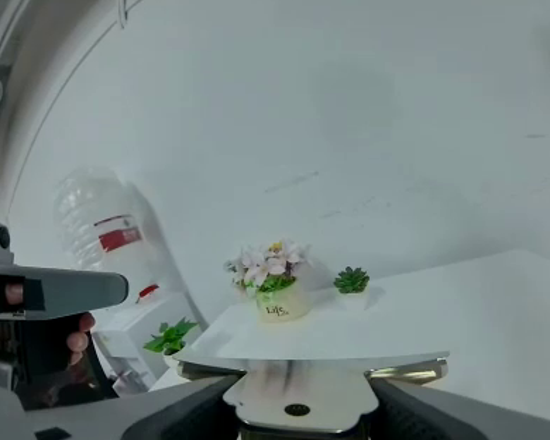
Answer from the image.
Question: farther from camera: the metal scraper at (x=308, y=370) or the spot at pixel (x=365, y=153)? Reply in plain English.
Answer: That's the spot at pixel (x=365, y=153).

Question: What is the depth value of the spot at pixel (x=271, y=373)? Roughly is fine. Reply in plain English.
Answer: 0.09 meters, roughly.

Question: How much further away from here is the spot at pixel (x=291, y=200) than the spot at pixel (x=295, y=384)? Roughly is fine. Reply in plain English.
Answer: The spot at pixel (x=291, y=200) is farther by 0.53 meters.

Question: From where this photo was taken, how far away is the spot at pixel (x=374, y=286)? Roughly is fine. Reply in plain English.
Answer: It's roughly 0.46 meters from the lens.

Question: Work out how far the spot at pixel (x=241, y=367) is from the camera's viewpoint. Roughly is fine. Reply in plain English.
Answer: The camera is 0.10 meters from the spot at pixel (x=241, y=367).

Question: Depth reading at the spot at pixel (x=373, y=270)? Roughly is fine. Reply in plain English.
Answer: That's 0.55 meters.

